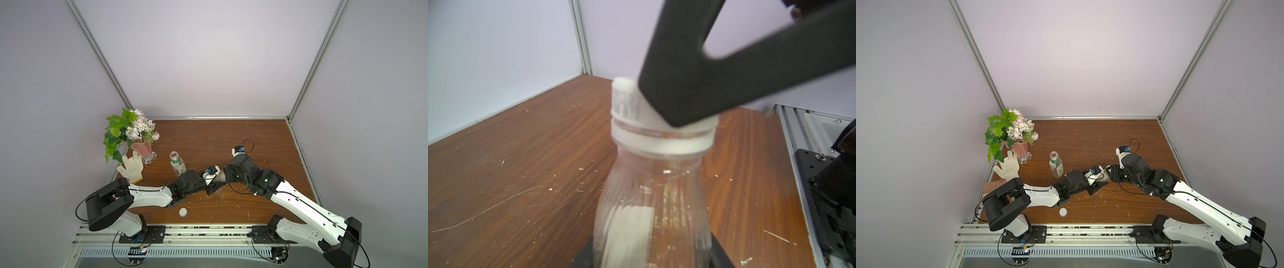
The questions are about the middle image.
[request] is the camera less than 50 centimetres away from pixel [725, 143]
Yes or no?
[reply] yes
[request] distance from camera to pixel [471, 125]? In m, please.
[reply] About 0.390 metres from the camera.
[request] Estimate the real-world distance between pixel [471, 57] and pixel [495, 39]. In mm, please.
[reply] The distance is about 73 millimetres.
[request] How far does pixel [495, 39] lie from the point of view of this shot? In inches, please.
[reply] It's roughly 16.6 inches from the lens.
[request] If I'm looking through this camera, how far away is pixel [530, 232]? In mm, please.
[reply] About 203 millimetres from the camera.
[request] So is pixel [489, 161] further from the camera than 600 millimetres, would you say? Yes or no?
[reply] no
